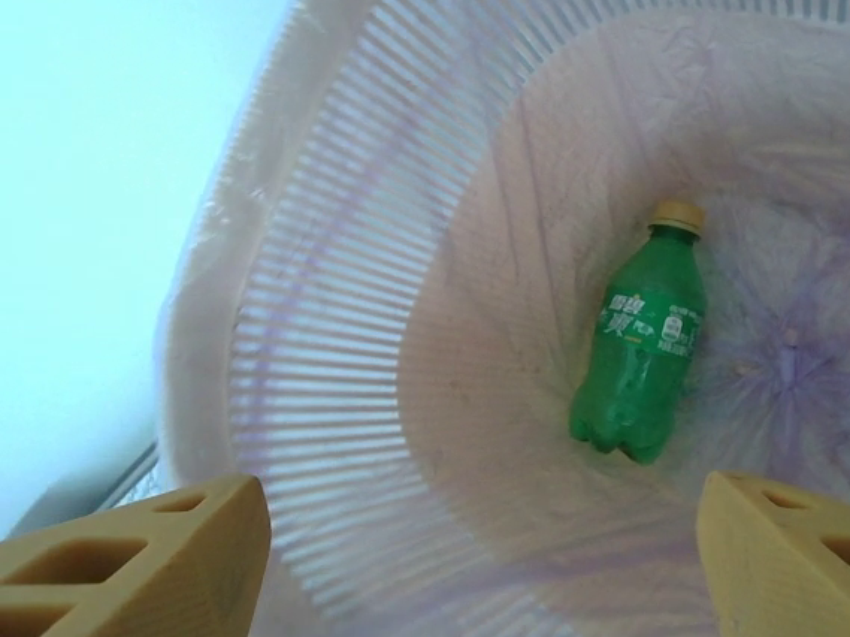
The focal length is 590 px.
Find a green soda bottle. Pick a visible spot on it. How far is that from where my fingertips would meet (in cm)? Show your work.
Where the fingertips would meet: pixel (483, 503), depth ≈ 9.4 cm
Green soda bottle: pixel (655, 301), depth ≈ 34.2 cm
Ahead = object depth - fingertip depth = 34.2 - 9.4 = 24.8 cm
Right of the fingertips ≈ 10.1 cm
Down from the fingertips ≈ -2.7 cm
Distance = √(ahead² + right² + down²) = √(24.8² + 10.1² + (-2.7)²) = 26.9 cm
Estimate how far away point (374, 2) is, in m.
0.185
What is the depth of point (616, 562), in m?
0.250
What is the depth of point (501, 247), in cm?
29.6
